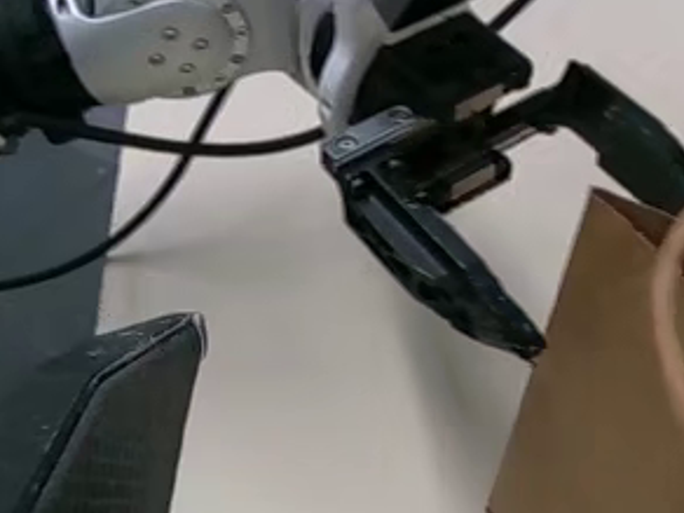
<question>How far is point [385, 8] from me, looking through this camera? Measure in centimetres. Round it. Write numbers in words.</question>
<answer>twenty-six centimetres</answer>
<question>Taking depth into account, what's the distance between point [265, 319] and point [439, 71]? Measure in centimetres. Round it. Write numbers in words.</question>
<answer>seventeen centimetres</answer>
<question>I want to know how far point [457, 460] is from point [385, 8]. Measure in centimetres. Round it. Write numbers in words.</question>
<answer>eighteen centimetres</answer>
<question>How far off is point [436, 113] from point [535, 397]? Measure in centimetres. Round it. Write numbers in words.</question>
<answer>nine centimetres</answer>
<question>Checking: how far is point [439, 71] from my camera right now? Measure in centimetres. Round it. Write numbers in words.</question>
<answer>twenty-seven centimetres</answer>
